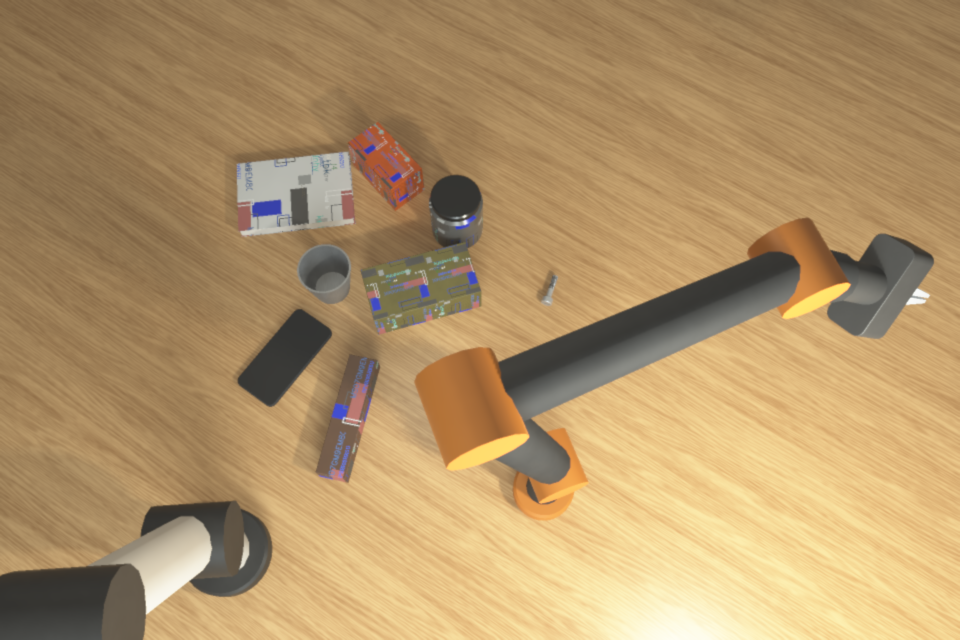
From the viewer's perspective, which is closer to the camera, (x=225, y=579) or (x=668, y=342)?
(x=668, y=342)

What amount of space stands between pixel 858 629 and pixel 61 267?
4.581ft

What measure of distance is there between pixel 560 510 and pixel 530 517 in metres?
0.052

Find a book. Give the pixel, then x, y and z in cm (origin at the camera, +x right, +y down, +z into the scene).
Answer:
(295, 194), at (-32.2, -21.9, 144.4)

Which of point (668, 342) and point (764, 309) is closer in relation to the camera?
point (668, 342)

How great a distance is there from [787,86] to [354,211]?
0.840 meters

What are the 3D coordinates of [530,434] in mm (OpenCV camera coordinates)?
(48, 109, 783)

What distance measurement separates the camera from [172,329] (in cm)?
137.5

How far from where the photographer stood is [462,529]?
4.127 feet

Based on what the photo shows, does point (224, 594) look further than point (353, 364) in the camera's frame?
No

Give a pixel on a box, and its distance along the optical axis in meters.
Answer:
(386,166), 1.402 meters

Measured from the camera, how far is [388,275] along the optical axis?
4.391ft

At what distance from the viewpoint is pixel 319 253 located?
135.8cm

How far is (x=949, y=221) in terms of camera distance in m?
1.446

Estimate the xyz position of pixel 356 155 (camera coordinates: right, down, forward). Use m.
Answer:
(-0.213, -0.284, 1.425)

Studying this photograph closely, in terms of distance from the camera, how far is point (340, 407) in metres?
1.288

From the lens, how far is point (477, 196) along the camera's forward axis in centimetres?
133.3

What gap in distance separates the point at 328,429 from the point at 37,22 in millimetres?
1028

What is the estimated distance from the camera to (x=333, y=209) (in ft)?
4.702
